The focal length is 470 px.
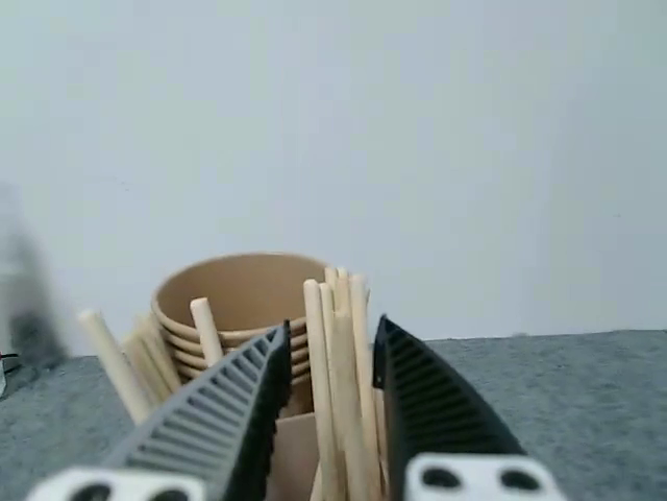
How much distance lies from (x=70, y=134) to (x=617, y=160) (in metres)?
0.481

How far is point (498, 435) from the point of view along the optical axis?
0.081m

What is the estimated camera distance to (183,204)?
42.9 cm

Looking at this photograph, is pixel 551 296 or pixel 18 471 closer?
pixel 18 471

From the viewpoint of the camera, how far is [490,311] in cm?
48.6

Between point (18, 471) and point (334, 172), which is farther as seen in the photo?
point (334, 172)

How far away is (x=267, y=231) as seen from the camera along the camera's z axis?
17.58 inches

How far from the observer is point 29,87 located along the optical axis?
37.7 cm

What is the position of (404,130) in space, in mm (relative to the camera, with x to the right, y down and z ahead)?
(70, -102, 415)

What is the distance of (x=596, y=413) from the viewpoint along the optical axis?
0.320m

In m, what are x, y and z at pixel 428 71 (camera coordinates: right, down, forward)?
(0.086, -0.146, 0.394)

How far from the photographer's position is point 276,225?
44.5cm

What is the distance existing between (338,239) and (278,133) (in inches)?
4.53

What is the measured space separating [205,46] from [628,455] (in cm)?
41.1

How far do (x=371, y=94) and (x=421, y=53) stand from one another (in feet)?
0.166

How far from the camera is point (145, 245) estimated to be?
0.442 m

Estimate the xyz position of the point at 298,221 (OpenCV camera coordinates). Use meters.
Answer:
(-0.025, -0.024, 0.445)

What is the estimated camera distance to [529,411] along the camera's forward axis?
31.8 centimetres

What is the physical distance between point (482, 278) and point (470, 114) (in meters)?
0.164

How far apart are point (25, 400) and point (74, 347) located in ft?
0.329
